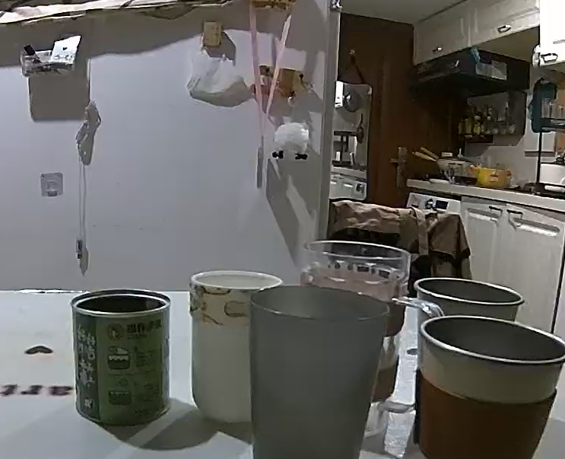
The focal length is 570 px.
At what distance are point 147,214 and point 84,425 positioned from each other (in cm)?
99.2

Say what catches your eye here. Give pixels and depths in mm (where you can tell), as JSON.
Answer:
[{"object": "grey tumbler", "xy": [315, 395], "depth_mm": 270}, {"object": "metal cup", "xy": [470, 300]}, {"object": "glass mug", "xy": [358, 283]}, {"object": "brown-sleeved cup", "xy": [489, 403], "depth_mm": 247}]

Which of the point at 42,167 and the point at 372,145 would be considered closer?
the point at 42,167

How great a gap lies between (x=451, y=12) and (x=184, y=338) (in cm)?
293.1

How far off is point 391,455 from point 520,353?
113 millimetres

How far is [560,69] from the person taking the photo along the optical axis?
80.98 inches

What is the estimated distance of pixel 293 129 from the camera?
1.309 metres

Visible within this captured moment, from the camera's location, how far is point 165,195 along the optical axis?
1323 mm

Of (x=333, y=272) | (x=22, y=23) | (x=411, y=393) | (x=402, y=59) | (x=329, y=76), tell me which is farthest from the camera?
(x=402, y=59)

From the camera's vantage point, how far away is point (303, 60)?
1329 millimetres

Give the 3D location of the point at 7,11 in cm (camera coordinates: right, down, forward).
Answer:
(-63.2, -54.3, 116.3)

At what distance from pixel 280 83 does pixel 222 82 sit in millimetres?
135

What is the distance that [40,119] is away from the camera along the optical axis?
1.249 meters

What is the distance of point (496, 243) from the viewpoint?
7.890 ft

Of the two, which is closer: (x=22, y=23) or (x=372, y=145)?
(x=22, y=23)

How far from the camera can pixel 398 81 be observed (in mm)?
3477

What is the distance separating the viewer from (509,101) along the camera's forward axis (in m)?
3.023

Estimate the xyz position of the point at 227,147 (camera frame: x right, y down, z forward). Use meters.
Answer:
(-0.127, -0.196, 1.334)
